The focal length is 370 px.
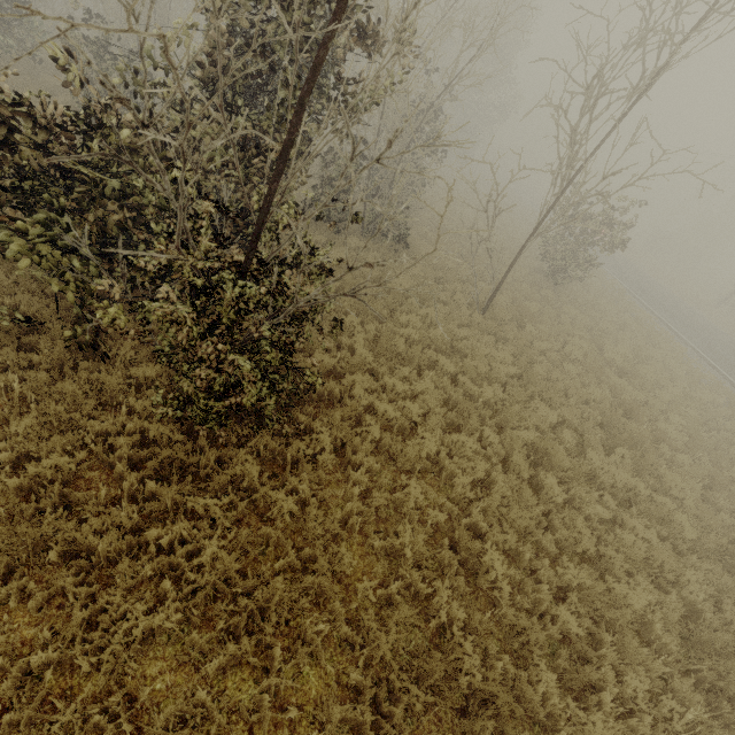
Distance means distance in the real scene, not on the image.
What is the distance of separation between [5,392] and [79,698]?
13.8ft

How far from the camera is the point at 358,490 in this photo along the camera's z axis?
5711mm

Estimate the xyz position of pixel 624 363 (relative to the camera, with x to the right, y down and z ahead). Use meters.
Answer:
(9.23, -0.14, 13.22)

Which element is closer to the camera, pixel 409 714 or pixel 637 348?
pixel 409 714

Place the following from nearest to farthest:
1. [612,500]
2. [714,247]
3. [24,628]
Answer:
[24,628], [612,500], [714,247]

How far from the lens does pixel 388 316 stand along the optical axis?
10.2m

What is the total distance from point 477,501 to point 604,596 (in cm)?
232

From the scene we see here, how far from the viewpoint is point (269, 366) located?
5.43m

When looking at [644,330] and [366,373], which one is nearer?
[366,373]

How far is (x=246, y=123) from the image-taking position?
5.37 metres

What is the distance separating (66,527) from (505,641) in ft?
18.5

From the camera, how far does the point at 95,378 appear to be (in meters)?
5.67

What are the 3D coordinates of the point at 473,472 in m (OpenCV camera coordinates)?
(1.97, 1.95, 6.82)

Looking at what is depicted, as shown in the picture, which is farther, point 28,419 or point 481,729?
point 28,419

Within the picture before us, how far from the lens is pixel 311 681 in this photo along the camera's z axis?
13.1ft

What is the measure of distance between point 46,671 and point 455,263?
16034 mm

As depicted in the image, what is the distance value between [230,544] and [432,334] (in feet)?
23.9

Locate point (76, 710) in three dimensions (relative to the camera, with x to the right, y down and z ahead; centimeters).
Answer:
(-265, 312, 334)

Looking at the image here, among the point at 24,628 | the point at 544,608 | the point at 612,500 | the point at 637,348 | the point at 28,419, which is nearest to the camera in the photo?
the point at 24,628

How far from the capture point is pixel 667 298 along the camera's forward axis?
26.7 metres

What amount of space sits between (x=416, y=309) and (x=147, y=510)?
8688mm

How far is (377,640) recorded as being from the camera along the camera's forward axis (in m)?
4.19
